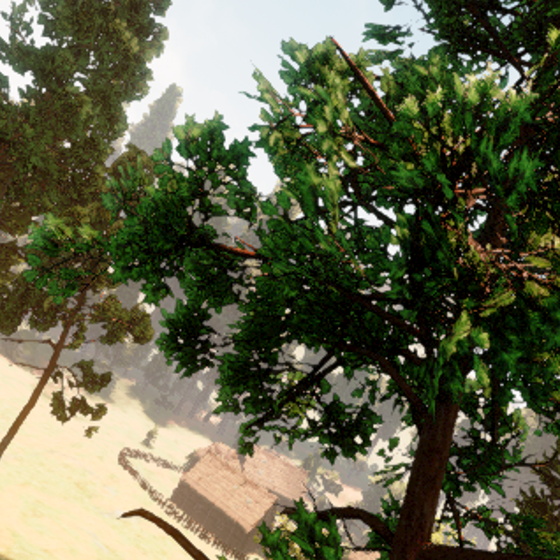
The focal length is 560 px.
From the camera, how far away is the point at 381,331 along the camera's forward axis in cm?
810

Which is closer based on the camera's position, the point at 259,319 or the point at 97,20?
the point at 259,319

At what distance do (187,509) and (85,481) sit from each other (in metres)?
20.1

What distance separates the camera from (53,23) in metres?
34.5

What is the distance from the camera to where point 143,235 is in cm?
659

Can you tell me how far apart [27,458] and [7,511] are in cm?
1502

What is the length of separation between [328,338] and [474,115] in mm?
4627

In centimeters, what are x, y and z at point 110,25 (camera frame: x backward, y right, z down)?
(-3379, -1086, -1628)

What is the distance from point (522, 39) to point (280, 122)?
17.1 feet

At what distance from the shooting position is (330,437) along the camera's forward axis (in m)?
9.17

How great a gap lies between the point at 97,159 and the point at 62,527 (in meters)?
35.0

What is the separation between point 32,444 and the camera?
68.5m

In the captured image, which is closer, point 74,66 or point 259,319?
point 259,319

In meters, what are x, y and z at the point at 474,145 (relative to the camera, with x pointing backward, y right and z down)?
(-3.59, 1.22, -0.87)

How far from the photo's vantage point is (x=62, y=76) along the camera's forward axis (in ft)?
114

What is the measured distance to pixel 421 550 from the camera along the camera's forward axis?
21.0ft

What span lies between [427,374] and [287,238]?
165 centimetres

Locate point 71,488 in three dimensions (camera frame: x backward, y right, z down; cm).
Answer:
(-6306, -2319, 2263)

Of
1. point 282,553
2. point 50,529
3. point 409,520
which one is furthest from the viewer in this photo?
point 50,529

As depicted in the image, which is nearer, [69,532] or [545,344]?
[545,344]

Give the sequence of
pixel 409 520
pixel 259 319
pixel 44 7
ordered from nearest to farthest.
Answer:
pixel 409 520 < pixel 259 319 < pixel 44 7

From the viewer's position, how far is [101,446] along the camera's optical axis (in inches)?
3118

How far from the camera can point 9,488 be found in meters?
54.5
